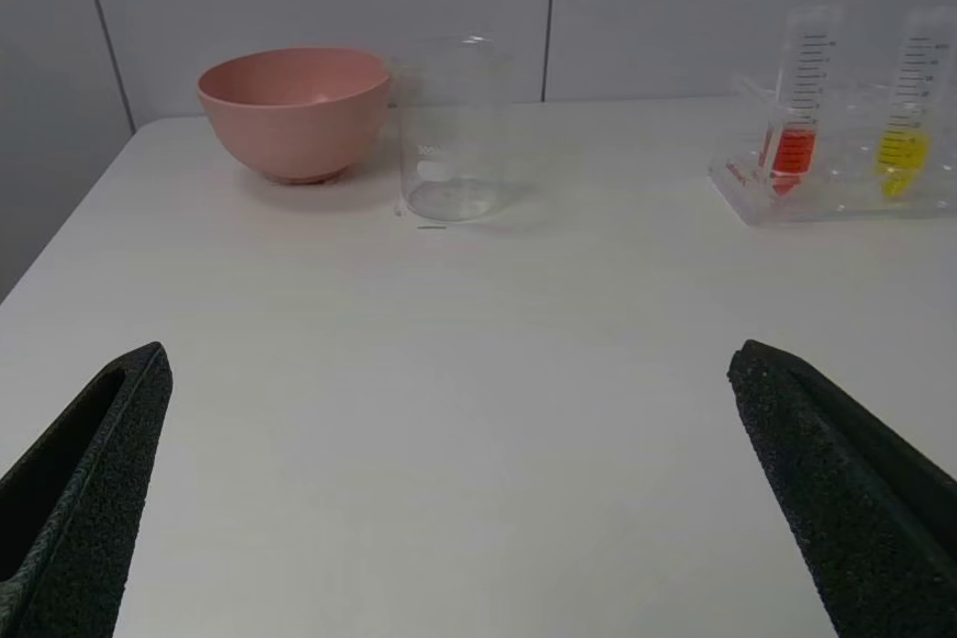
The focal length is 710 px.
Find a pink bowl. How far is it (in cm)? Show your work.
Position in the image: (287, 109)
Endpoints: (208, 115), (385, 115)
Apparent size = 385 − 208 = 177 px
Real size ≈ 12.7 cm
Distance = focal length × real size ÷ apparent size = 710 × 12.7 ÷ 177 = 50.9 cm
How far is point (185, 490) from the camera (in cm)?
32.6
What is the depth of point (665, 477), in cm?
31.5
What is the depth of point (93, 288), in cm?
45.9
